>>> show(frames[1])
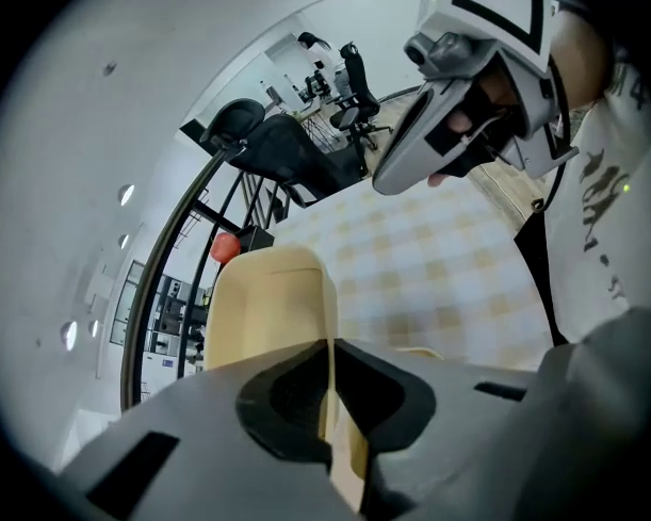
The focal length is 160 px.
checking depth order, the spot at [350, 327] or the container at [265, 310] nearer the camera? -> The container at [265, 310]
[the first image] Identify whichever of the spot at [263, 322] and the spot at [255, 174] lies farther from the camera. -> The spot at [255, 174]
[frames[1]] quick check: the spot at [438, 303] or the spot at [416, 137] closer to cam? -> The spot at [416, 137]
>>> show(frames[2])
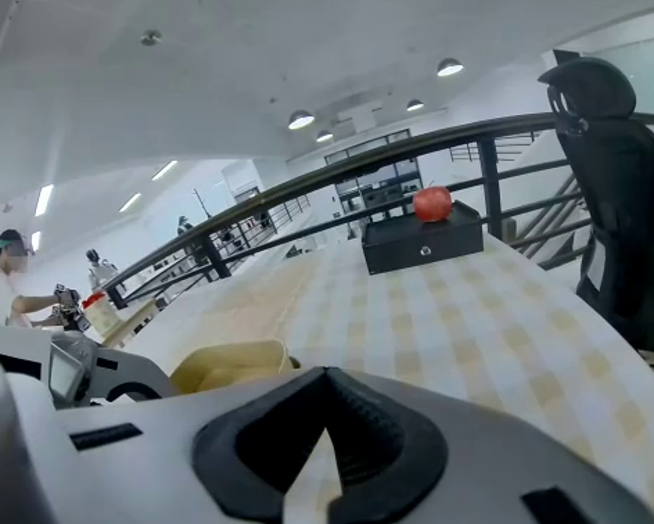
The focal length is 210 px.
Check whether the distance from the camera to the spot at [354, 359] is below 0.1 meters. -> No
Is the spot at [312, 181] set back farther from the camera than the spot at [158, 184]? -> No
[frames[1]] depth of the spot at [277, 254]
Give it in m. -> Approx. 0.143 meters
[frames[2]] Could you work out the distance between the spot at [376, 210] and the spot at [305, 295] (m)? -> Approx. 0.577 meters
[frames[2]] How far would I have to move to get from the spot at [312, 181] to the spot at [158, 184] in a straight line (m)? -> Approx. 5.521 meters
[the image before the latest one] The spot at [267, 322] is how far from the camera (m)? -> Approx. 0.152 meters
